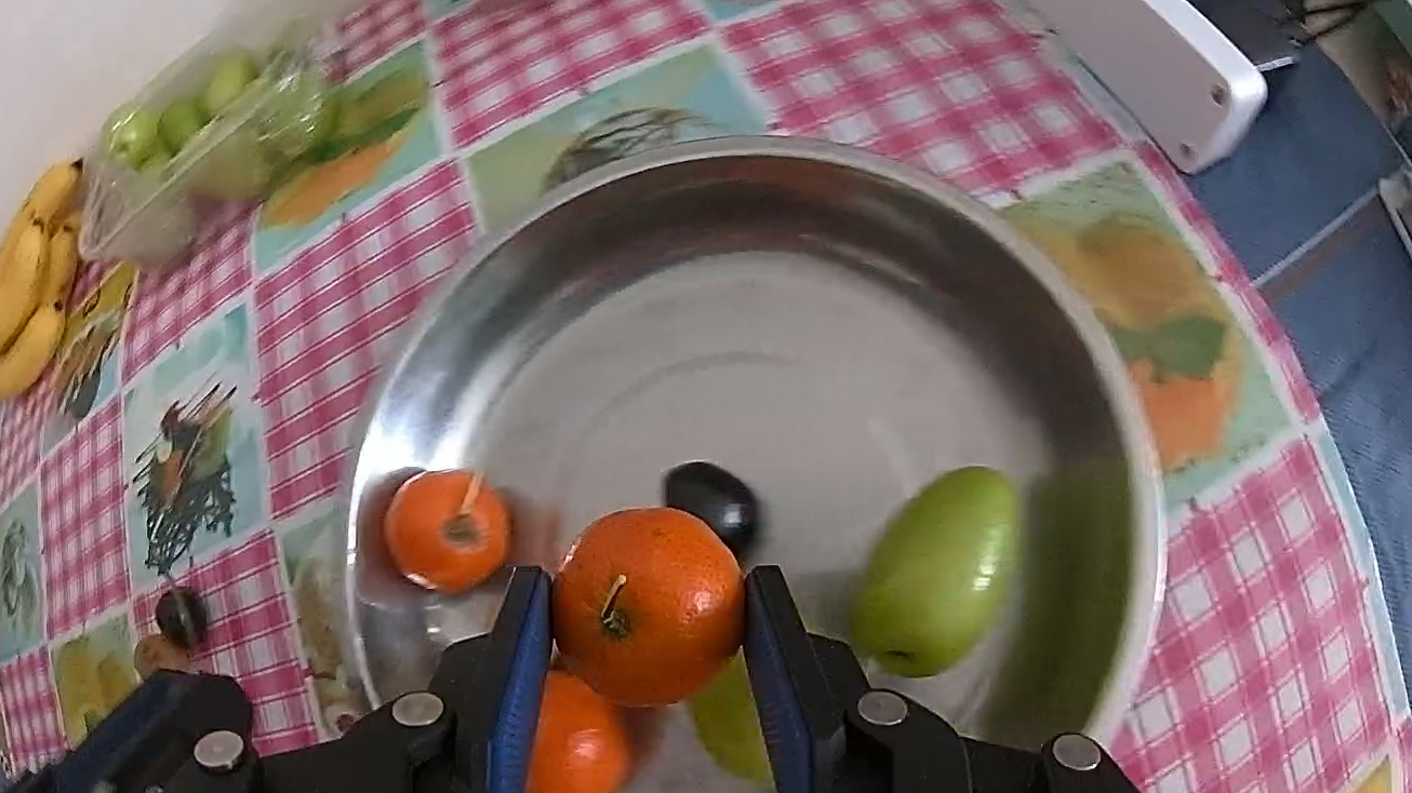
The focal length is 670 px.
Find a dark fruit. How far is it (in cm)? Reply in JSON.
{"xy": [700, 489], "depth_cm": 17.5}
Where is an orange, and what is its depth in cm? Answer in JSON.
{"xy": [645, 591], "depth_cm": 11.3}
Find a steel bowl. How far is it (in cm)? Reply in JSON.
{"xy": [814, 319], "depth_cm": 20.2}
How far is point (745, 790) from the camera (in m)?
0.167
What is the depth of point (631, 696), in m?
0.116
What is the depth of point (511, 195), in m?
0.253
